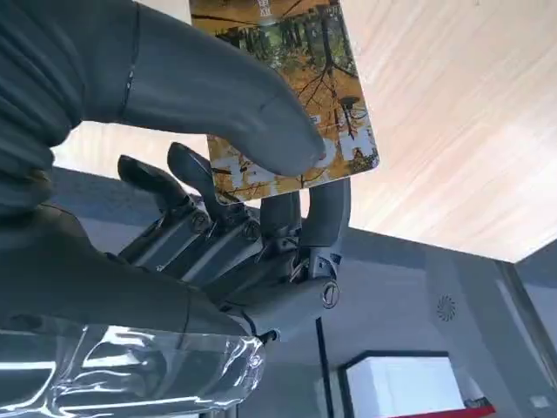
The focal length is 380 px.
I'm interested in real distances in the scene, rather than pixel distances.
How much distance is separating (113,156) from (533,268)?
2.781 metres

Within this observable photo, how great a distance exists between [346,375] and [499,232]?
3419 mm

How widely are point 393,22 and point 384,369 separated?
3.488 m

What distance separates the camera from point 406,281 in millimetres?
2269

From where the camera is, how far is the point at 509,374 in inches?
42.59

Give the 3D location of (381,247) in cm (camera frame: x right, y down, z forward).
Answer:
(54.0, 20.2, 192.7)

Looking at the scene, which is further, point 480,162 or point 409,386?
point 409,386

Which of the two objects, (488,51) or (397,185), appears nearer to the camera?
(488,51)

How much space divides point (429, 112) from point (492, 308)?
1.196m

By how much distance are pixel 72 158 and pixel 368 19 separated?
0.803 ft

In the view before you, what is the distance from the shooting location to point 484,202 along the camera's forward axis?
0.410 meters

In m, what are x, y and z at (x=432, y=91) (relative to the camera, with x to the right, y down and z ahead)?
(0.122, -0.093, 0.287)

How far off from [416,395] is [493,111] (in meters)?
3.523

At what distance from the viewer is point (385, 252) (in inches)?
77.63

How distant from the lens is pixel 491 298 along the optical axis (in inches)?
49.84

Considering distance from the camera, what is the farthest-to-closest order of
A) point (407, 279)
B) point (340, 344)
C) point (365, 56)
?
point (340, 344) > point (407, 279) > point (365, 56)

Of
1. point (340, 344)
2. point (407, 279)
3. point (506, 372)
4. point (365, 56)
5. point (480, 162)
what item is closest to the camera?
point (365, 56)

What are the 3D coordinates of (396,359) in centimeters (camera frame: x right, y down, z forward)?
(108.1, 137.5, 334.3)

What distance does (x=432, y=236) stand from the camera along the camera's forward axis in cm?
45.9

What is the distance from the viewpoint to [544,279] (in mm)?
2484

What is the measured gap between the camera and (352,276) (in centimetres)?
216.2

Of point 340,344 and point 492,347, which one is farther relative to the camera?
point 340,344

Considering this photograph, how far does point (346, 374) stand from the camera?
349.2 cm
